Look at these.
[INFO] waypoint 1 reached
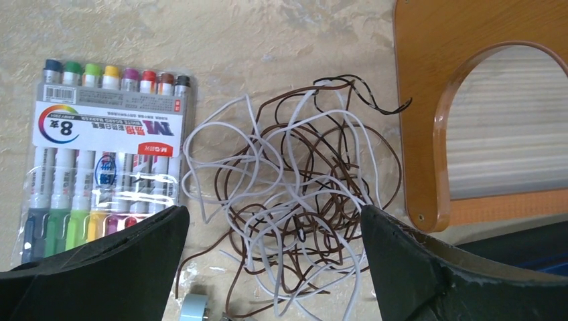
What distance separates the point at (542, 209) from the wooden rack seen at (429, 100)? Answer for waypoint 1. 14.0 centimeters
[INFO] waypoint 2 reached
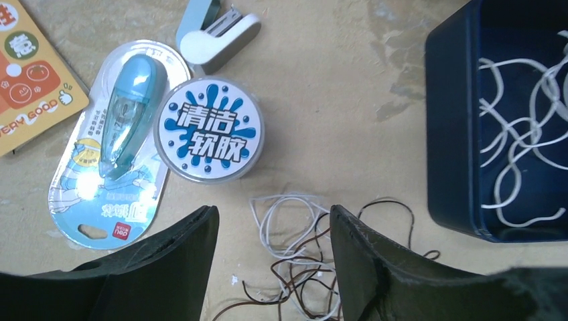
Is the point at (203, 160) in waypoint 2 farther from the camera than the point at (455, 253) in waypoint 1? yes
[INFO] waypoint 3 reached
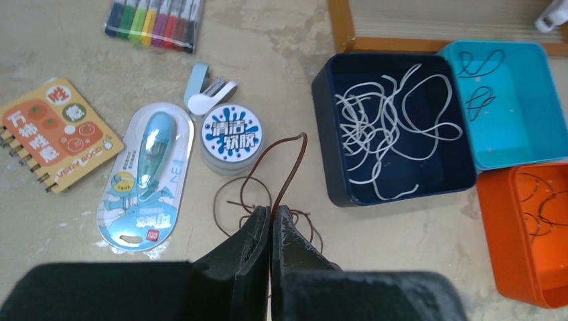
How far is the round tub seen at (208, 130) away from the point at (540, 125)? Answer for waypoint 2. 29.0 centimeters
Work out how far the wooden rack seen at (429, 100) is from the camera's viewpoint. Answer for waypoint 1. 20.1 centimeters
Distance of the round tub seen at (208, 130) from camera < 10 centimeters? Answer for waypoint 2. no
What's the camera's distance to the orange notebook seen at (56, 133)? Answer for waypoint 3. 29.7 centimeters
